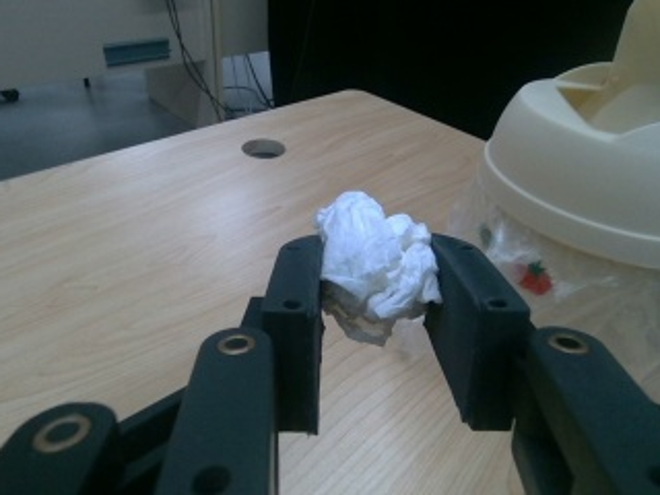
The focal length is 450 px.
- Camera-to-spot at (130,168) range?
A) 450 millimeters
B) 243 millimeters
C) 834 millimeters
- A)
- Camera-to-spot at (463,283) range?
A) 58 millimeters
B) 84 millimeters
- B)
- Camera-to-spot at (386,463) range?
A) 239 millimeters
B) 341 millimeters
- A)
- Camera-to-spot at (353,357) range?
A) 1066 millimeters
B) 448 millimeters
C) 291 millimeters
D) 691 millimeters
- C)
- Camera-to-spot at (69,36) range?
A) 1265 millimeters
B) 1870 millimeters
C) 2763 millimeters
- A)
